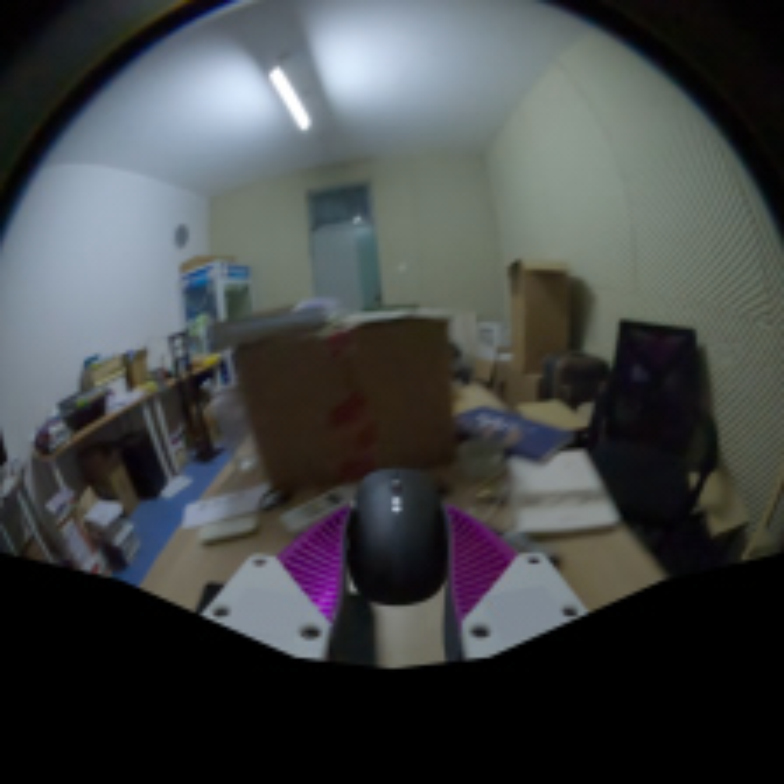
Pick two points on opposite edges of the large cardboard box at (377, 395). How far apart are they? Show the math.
Actual size ≈ 38.9 cm
Edges: (248, 418), (448, 384)
Size in the image = √((448 - 248)² + (418 - 384)²) = 203 px
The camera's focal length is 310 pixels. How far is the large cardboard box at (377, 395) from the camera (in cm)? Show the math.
Distance = focal length × actual size / size in the image = 310 × 38.9 / 203 = 59.4 cm
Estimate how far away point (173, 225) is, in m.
2.54
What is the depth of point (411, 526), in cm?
12.9
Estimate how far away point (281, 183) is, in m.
3.21
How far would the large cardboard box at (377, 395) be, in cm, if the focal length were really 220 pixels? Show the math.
Distance = focal length × actual size / size in the image = 220 × 38.9 / 203 = 42.2 cm
